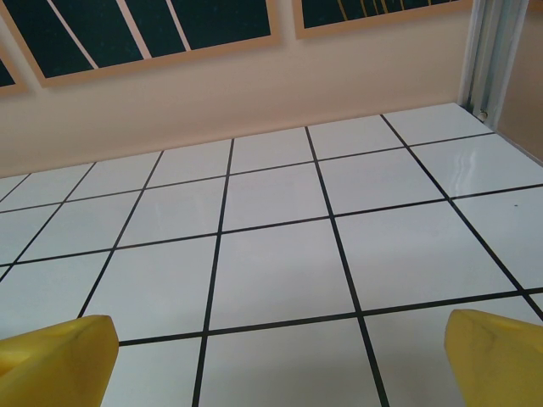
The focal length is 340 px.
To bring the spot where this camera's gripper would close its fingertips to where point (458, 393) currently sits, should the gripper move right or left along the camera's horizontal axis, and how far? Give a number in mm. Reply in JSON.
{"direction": "right", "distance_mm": 92}

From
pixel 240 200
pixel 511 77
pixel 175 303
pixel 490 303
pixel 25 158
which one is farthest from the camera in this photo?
pixel 25 158

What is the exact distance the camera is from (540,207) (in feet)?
0.86

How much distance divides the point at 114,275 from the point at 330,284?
0.585ft

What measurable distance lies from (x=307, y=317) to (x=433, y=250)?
10.7 cm

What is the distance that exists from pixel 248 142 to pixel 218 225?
0.17 m

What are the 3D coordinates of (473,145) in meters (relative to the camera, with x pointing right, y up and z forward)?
(0.213, 0.065, 0.349)

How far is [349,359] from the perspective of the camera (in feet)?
0.62

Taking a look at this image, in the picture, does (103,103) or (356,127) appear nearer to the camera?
(356,127)

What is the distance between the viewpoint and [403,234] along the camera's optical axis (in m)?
0.26

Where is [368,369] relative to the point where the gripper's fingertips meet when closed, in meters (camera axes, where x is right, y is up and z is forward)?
(0.052, -0.055, 0.090)

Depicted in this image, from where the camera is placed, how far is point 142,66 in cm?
44.0

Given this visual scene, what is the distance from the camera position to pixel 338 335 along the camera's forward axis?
20.2 centimetres

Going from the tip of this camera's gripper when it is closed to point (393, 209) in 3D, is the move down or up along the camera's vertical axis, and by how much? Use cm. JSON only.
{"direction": "up", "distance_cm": 3.2}

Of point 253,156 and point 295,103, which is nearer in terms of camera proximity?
point 253,156

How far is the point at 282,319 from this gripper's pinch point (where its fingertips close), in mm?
131

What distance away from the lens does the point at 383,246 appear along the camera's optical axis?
0.26m

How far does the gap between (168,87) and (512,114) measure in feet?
1.45

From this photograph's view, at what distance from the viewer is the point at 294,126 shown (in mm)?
487

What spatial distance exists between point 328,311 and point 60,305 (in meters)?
0.21

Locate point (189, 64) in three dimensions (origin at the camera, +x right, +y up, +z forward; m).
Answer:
(-0.108, 0.189, 0.440)

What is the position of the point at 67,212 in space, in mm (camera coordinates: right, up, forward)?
(-229, -6, 373)

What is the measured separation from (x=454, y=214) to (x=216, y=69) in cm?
33.9

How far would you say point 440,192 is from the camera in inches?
11.67

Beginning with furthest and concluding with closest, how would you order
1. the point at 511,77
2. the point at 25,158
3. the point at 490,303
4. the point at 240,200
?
1. the point at 25,158
2. the point at 511,77
3. the point at 240,200
4. the point at 490,303

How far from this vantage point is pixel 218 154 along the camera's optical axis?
42.8 centimetres

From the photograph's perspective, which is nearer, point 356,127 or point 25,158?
point 356,127
